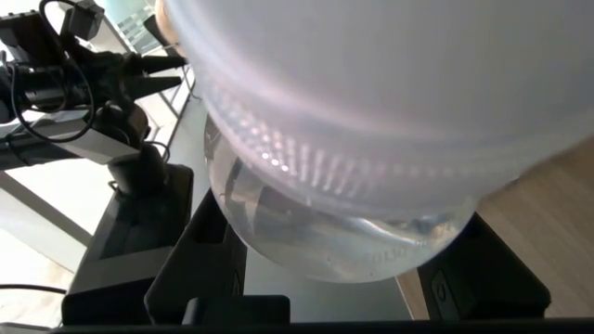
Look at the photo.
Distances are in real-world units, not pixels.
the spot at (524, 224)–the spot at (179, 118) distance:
351 cm
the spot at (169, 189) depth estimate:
53 cm
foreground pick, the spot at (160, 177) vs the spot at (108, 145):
The spot at (108, 145)
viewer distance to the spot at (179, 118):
344 cm
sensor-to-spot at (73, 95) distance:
41 cm
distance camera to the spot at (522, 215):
40 cm
